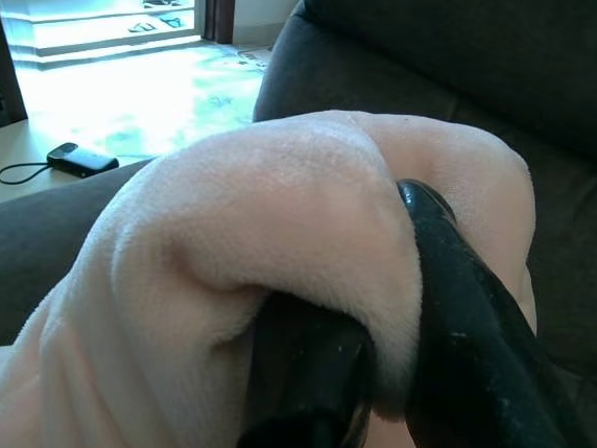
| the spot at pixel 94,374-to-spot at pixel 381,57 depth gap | 39.2 centimeters. |
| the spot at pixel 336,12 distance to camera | 49.2 centimeters. |
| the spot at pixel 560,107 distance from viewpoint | 38.0 centimeters. |
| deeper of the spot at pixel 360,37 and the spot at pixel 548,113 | The spot at pixel 360,37. |
